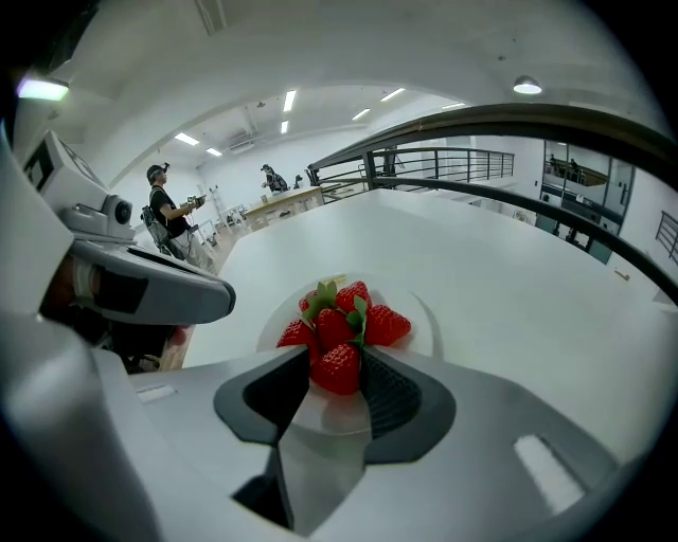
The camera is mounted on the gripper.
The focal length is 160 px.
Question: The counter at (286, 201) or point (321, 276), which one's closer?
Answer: The closer one is point (321, 276).

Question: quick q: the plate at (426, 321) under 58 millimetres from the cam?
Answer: No

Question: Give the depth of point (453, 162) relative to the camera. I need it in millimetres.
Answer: 3612 millimetres, roughly.

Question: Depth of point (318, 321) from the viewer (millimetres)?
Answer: The camera is 109 millimetres from point (318, 321).

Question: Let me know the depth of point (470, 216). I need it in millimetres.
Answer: It's roughly 269 millimetres from the lens.

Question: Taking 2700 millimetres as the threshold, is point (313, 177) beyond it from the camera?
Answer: No

